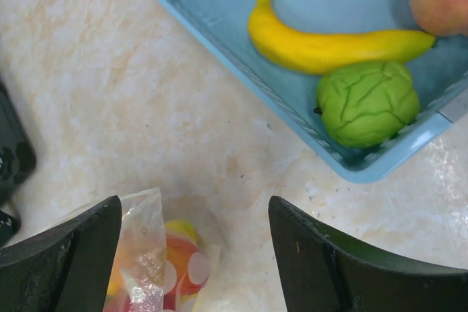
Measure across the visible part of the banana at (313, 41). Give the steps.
Actual size ≈ 13.7 cm
Endpoints: (248, 28), (407, 61)
Size in the image = sqrt((407 - 248)^2 + (61 - 28)^2) = 162 px
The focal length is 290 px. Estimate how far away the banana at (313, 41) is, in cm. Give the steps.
Distance = focal length * actual size / size in the image = 290 * 13.7 / 162 = 24.5 cm
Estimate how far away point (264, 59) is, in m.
0.299
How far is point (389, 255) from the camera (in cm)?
7.8
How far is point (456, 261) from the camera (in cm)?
23.4
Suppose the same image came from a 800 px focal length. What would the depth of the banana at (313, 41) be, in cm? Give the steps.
Distance = focal length * actual size / size in the image = 800 * 13.7 / 162 = 67.7 cm
